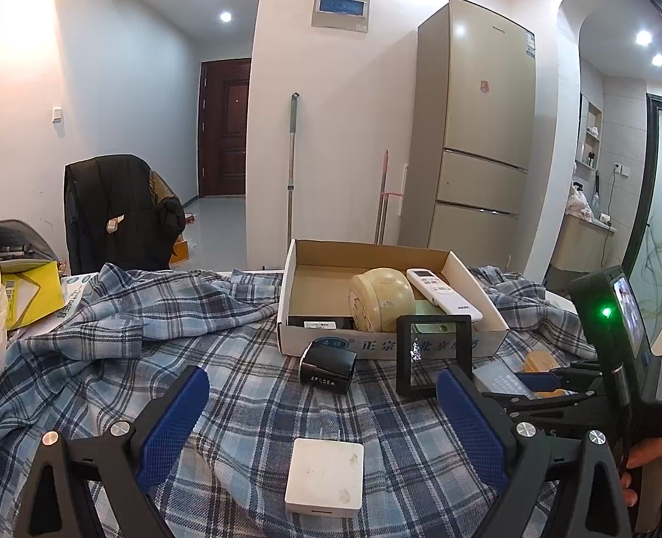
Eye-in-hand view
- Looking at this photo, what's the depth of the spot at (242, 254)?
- Looks like 2.24m.
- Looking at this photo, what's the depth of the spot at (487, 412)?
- Looks like 0.07m.
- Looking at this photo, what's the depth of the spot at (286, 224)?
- Looks like 1.71m.
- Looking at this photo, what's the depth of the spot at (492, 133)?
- Looks like 1.09m.
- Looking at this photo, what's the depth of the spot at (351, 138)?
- Looks like 1.52m.
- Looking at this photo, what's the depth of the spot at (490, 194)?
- Looks like 1.22m.
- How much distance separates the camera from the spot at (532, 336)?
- Roughly 0.31m from the viewpoint.
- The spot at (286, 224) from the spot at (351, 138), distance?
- Approximately 0.64m.
